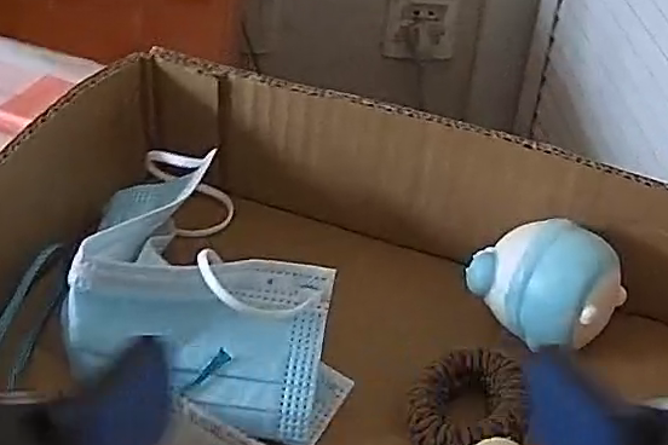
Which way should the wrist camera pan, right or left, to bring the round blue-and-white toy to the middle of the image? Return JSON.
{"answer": "right"}
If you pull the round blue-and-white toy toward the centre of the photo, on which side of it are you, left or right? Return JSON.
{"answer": "left"}
